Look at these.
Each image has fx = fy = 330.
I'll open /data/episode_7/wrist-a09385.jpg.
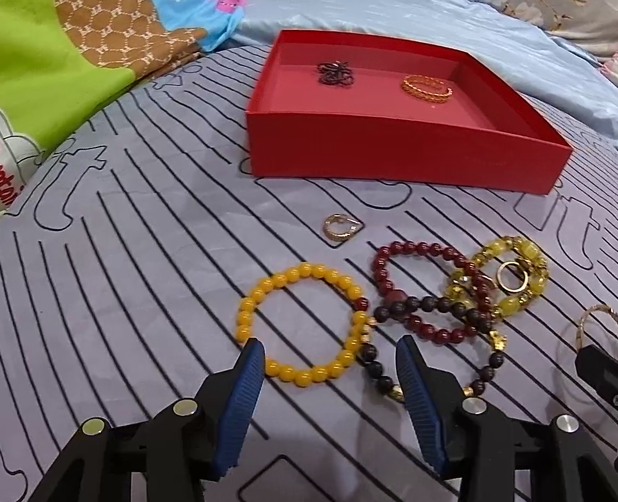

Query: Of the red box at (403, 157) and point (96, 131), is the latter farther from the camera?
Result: Yes.
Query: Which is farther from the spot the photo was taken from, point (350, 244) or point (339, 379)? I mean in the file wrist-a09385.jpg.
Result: Point (350, 244).
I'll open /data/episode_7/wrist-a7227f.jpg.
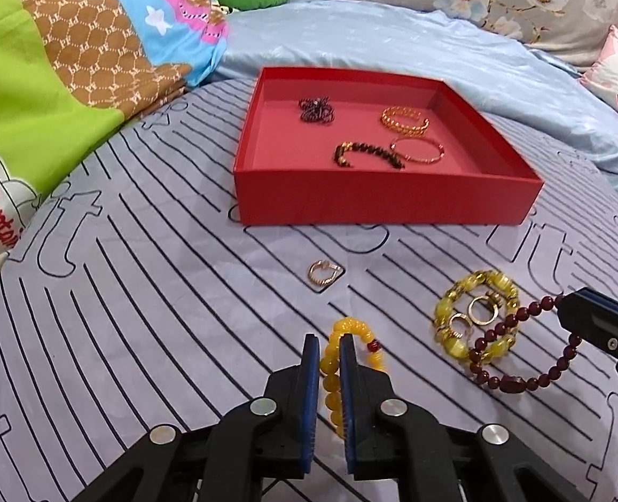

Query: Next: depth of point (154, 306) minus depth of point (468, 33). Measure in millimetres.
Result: -626 millimetres.
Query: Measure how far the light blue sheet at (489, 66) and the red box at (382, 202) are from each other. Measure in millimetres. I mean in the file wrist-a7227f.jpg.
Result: 581 millimetres.
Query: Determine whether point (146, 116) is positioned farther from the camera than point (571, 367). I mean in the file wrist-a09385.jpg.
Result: Yes.
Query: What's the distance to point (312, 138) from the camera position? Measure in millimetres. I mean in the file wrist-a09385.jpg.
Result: 189 millimetres.
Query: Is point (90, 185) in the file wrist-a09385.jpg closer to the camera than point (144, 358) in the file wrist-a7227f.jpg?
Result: No.
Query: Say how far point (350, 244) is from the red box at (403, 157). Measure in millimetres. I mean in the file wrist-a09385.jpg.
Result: 69 millimetres.
